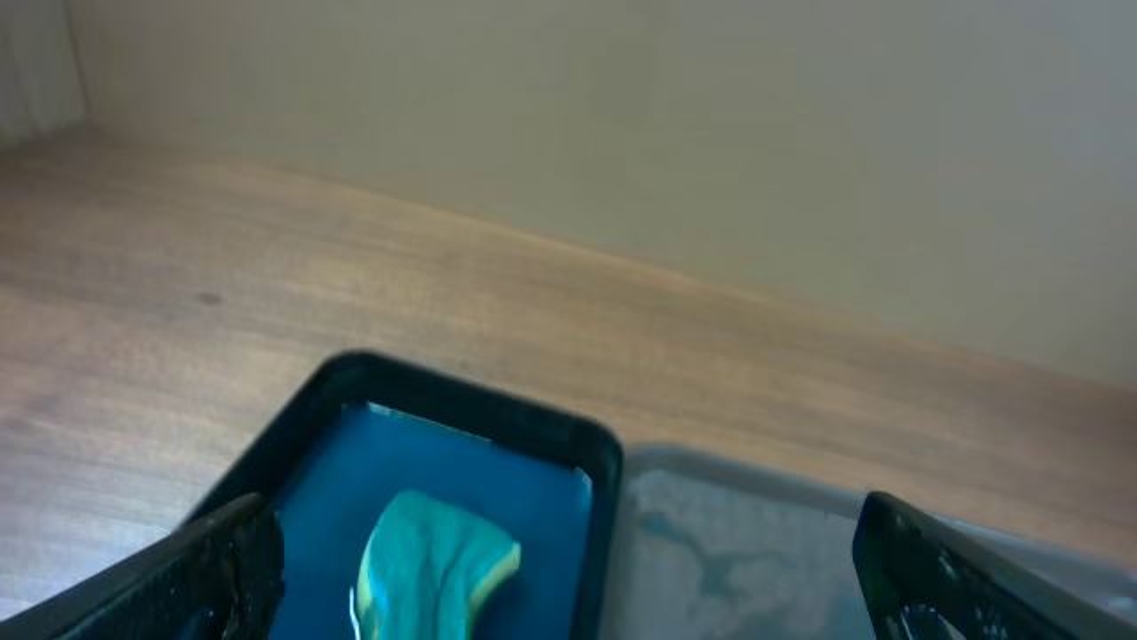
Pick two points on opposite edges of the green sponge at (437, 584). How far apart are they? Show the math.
Actual span ≈ 5.8 cm
Endpoints: (364, 555), (482, 602)
Span in pixels = sqrt((482 - 364)^2 + (602 - 555)^2) = 127 px
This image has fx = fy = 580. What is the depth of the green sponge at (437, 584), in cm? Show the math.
Depth = focal length * actual span / span in pixels = 580 * 5.8 / 127 = 26.5 cm
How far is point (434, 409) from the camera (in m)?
0.36
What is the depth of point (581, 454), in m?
0.36
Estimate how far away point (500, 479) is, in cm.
35.0
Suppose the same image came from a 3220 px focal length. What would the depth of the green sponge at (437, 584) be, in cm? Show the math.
Depth = focal length * actual span / span in pixels = 3220 * 5.8 / 127 = 147.1 cm
